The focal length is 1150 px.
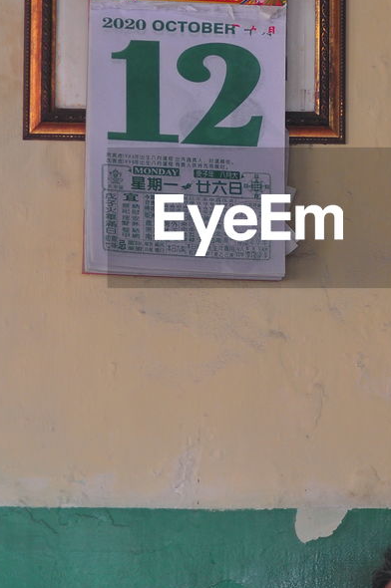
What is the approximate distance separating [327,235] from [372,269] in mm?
111

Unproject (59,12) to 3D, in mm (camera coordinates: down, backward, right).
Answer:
(-554, -2246, -268)

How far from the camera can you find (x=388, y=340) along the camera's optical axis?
2263mm

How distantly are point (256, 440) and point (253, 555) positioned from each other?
0.22 meters

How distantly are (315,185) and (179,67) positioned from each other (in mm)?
354

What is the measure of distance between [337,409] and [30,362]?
604 millimetres

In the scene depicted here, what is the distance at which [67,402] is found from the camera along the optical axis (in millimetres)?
2257

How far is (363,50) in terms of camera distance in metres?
2.25

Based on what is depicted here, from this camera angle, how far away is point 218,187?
2229 mm

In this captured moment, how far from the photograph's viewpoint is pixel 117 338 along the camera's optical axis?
2.26 metres

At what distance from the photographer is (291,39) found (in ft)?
7.34

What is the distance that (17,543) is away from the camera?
2.23 meters

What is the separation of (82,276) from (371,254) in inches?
22.4

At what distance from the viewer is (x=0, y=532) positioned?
2.24 meters

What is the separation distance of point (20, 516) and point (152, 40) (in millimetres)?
948

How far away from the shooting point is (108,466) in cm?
225

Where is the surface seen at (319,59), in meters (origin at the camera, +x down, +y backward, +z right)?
(-0.46, -2.24, 0.24)

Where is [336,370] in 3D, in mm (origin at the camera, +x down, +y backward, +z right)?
(149, -2261, 276)
